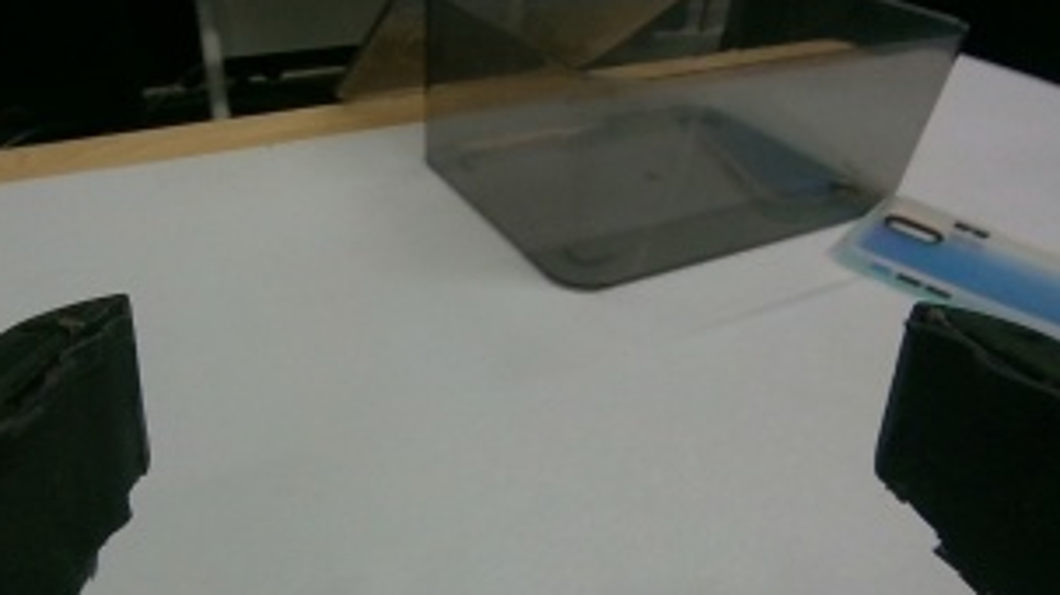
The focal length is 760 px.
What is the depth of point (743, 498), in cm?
25.2
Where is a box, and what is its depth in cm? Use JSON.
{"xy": [680, 103], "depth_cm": 30.3}
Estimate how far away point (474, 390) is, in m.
0.291
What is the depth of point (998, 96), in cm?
58.0
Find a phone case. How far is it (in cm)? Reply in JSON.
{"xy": [928, 253], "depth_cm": 38.2}
